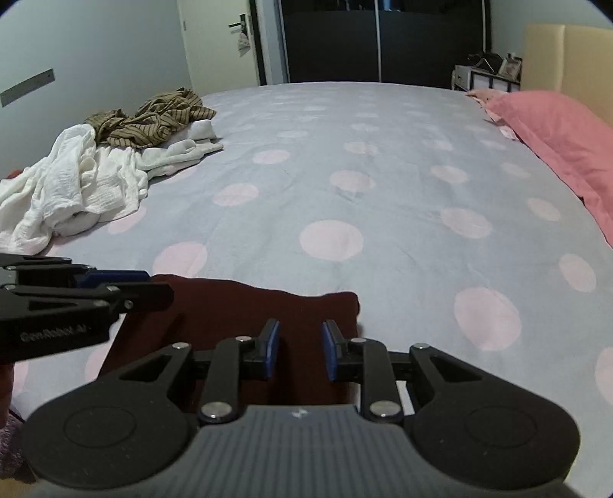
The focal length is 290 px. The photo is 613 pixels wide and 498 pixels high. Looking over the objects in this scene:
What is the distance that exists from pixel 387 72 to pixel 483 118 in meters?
1.546

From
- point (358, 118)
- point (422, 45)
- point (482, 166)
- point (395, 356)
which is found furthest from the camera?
point (422, 45)

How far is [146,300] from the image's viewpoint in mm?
159

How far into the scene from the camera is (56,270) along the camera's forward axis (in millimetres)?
140

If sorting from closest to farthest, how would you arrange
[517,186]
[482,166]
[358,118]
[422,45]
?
[517,186] < [482,166] < [358,118] < [422,45]

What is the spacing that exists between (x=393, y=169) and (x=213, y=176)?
0.307 metres

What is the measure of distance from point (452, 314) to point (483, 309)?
0.111 ft

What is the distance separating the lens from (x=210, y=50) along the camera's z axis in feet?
6.452

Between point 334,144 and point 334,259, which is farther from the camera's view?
point 334,144

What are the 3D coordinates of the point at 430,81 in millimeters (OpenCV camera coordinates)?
(1017, -1409, 1799)

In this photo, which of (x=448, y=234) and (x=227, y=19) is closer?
(x=448, y=234)

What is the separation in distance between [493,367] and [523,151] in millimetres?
634

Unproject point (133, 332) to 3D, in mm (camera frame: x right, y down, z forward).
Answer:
(-123, 54, 179)

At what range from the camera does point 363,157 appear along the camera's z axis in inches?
19.02

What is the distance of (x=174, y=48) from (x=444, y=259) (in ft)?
9.246

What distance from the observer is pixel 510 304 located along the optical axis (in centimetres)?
22.2

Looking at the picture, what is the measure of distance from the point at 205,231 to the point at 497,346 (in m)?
0.344

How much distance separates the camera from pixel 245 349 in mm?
95

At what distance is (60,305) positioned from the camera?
97 mm

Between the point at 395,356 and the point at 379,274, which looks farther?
the point at 379,274

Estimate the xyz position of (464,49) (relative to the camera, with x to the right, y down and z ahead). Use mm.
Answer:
(1263, -1629, 1519)

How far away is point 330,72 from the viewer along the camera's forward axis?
203.6 cm

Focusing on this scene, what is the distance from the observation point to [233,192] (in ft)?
1.367
